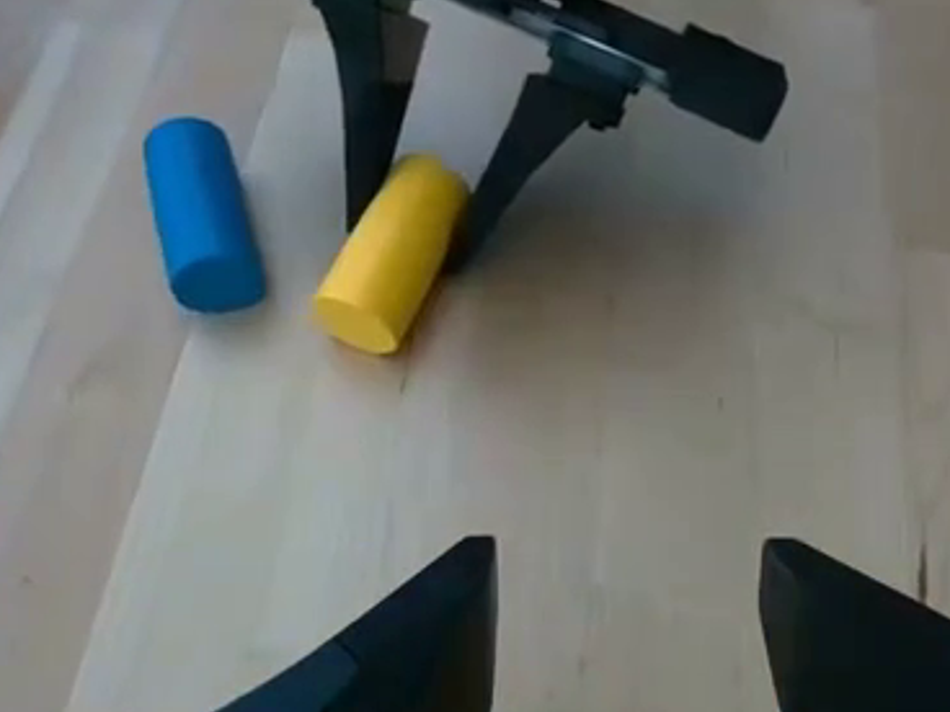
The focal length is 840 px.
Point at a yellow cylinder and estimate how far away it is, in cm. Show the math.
Pixel: (388, 256)
Endpoints: (344, 344), (445, 167)
Size in the image = √((445 − 344)² + (344 − 167)²) = 204 px
Physical size ≈ 6.5 cm
Distance = focal length × physical size ÷ size in the image = 840 × 6.5 ÷ 204 = 26.8 cm
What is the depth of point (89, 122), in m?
0.311
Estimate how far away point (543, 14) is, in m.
0.236
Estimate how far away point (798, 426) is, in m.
0.266
